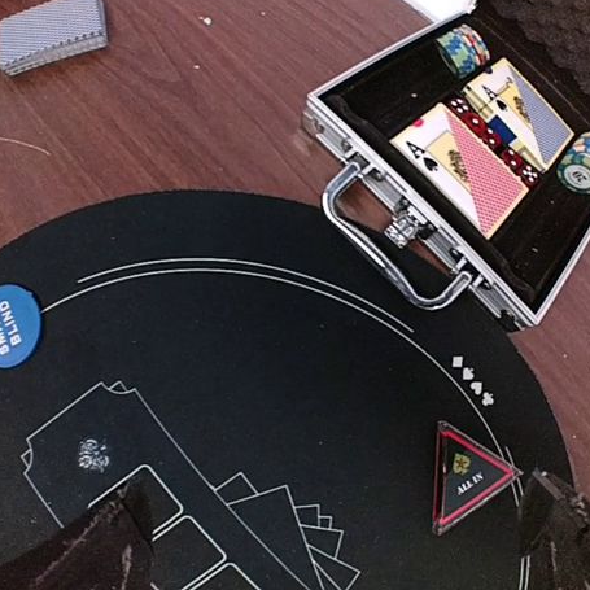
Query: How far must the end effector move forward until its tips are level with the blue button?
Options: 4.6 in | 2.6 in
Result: 4.6 in
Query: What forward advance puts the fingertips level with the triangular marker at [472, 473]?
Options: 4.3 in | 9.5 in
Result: 4.3 in
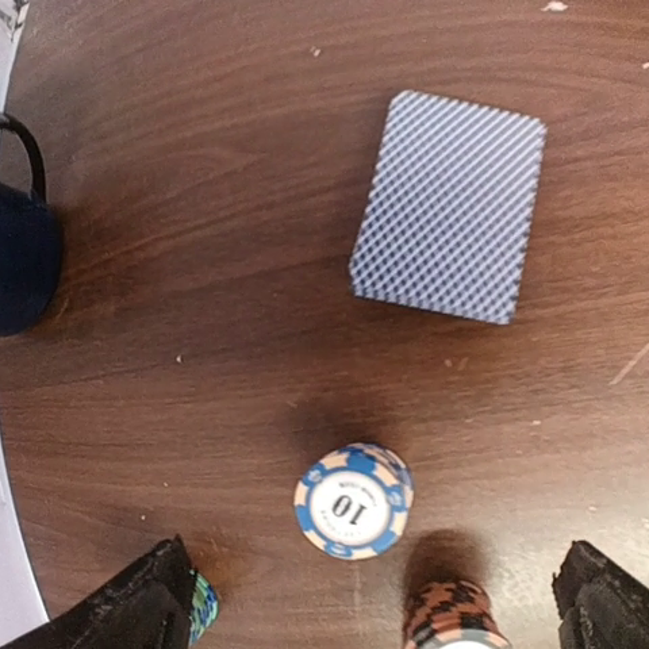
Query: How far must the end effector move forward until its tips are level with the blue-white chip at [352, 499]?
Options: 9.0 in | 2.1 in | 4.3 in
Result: 2.1 in
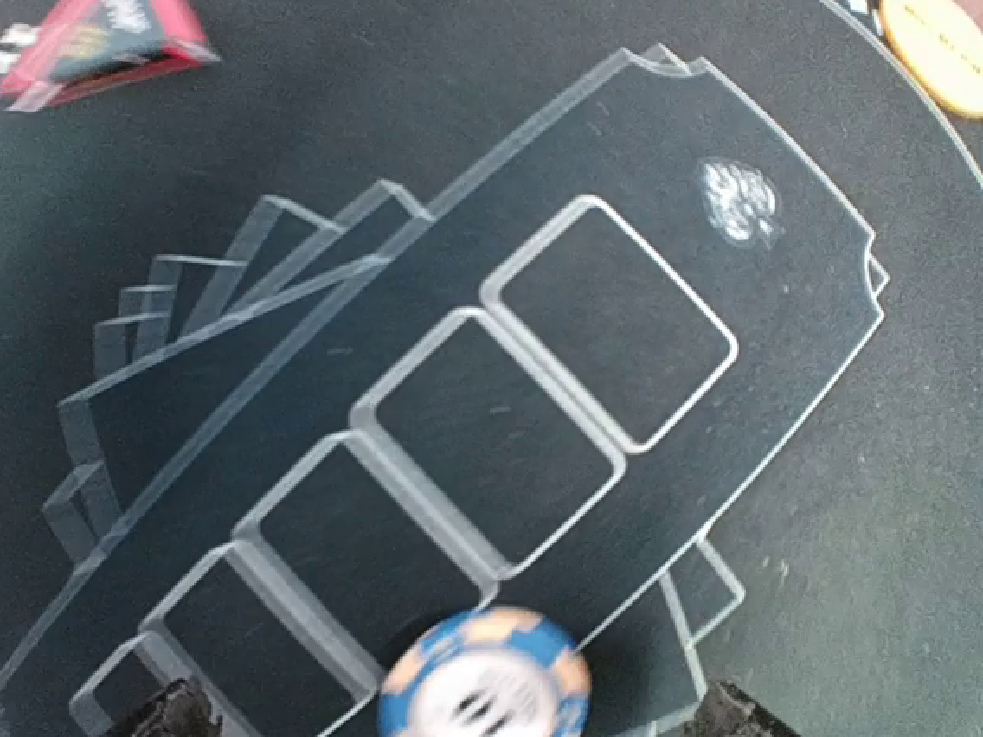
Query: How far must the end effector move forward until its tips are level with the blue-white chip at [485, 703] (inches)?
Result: 0.4 in.
